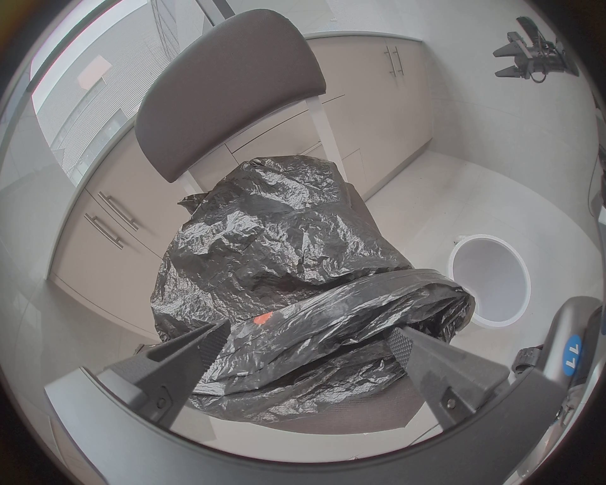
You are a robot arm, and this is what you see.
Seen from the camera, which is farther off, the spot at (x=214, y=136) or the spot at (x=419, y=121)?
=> The spot at (x=419, y=121).
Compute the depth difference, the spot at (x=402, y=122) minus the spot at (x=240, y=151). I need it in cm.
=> 24.6 cm.
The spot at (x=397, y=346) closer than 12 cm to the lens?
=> Yes.
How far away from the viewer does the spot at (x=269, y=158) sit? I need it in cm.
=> 26.0 cm.
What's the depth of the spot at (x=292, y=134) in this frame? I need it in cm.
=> 45.4 cm.
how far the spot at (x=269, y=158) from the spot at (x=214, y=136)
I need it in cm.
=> 11.6 cm.
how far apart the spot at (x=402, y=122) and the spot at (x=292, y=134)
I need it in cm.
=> 65.8 cm.
